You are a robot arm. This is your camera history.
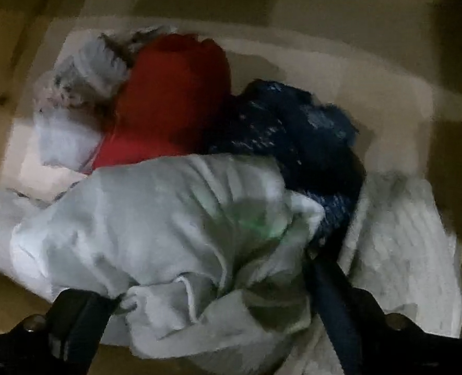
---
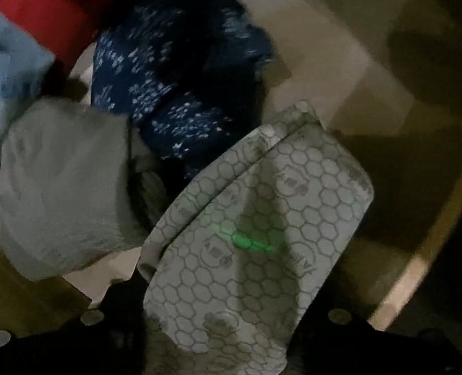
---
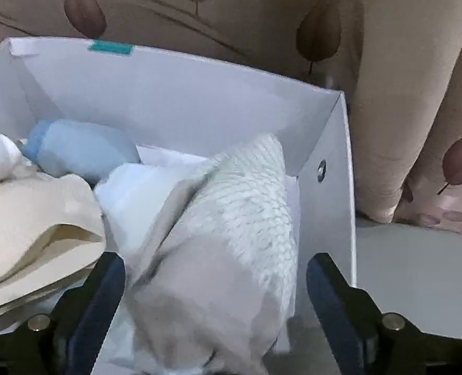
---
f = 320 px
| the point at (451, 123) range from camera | 25.5 centimeters |
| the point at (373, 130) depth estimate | 21.7 centimeters |
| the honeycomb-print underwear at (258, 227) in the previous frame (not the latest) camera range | 8.8 centimeters |
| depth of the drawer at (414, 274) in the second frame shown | 11.8 centimeters |
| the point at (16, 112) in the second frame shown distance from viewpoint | 11.2 centimeters |
